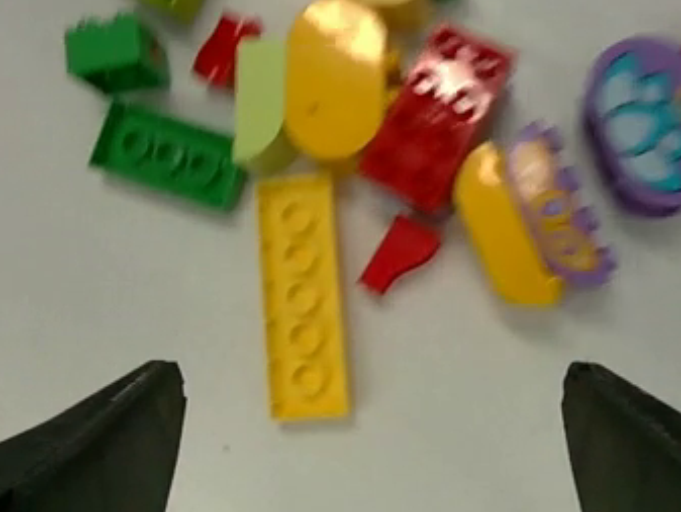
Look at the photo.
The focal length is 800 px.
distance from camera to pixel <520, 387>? 30.3 centimeters.
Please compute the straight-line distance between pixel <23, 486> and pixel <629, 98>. 24.7 centimeters.
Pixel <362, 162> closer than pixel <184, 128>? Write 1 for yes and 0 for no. 1
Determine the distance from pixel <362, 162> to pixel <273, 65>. 5.3 centimeters.
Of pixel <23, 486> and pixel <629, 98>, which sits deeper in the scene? Pixel <629, 98>.
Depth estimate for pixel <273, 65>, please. 30.3 centimeters.
